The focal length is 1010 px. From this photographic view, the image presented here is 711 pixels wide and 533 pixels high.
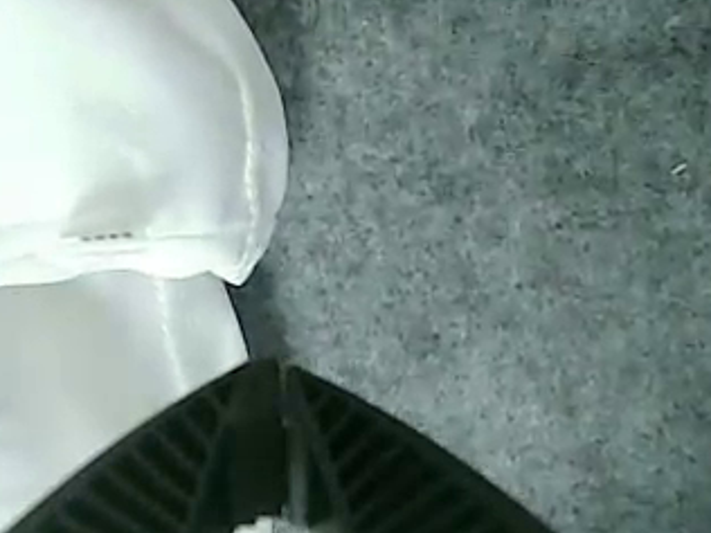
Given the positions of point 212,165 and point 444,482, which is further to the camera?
point 212,165

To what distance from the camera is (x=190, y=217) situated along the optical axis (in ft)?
0.566

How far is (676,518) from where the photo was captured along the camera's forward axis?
249mm

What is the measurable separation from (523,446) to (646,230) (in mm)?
59

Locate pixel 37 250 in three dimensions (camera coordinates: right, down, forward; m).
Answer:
(-0.050, -0.002, 0.158)

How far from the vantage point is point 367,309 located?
9.30 inches

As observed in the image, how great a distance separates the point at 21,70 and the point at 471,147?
0.349 feet

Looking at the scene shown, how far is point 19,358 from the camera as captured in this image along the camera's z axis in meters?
0.173

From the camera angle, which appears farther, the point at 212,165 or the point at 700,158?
the point at 700,158

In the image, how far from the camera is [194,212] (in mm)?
173

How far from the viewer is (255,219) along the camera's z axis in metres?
0.191

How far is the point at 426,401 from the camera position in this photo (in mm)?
242

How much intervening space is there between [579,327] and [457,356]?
0.029 meters

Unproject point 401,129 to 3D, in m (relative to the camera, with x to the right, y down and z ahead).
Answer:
(0.010, -0.031, 0.224)

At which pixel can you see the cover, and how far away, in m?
(131, 124), 0.161 m

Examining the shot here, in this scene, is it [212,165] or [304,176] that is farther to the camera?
[304,176]

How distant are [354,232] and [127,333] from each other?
0.197 feet

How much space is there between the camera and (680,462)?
245 millimetres
